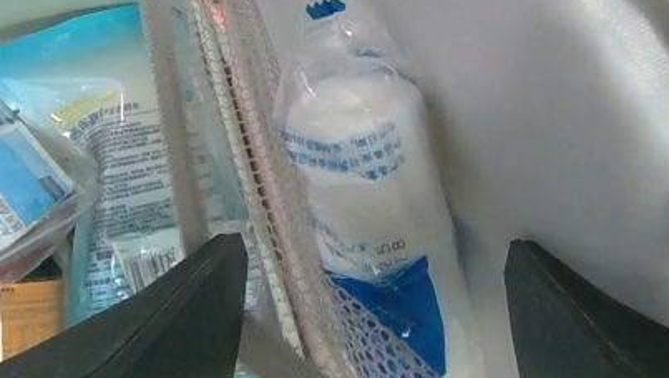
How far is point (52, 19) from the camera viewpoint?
1.104 ft

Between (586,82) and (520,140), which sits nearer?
(586,82)

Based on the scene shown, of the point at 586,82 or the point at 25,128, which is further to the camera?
the point at 25,128

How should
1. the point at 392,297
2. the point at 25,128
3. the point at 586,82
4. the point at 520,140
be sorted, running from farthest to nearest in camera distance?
the point at 25,128
the point at 392,297
the point at 520,140
the point at 586,82

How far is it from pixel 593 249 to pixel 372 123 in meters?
0.043

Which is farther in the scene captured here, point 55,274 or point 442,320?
point 55,274

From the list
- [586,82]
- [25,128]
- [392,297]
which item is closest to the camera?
[586,82]

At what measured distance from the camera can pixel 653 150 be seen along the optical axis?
8.8cm

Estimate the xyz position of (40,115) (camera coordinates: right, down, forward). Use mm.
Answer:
(-127, -32, 319)

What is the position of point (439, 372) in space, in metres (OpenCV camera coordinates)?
(0.021, 0.036, 0.139)

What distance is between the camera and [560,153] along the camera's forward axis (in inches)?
4.22

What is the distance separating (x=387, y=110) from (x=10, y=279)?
23.9 centimetres

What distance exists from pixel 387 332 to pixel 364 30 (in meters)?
0.058

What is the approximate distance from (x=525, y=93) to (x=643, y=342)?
0.041m

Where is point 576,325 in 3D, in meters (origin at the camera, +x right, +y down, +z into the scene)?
(0.032, 0.018, 0.094)

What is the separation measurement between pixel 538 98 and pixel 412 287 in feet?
0.156

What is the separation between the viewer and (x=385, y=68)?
12.9 centimetres

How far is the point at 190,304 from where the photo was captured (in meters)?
0.107

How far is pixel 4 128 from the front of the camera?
12.37 inches

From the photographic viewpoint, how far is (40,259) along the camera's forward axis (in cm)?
31.3

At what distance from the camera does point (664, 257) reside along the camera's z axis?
0.098 meters

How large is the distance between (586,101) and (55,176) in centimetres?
26.2

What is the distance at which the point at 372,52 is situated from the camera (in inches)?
5.11
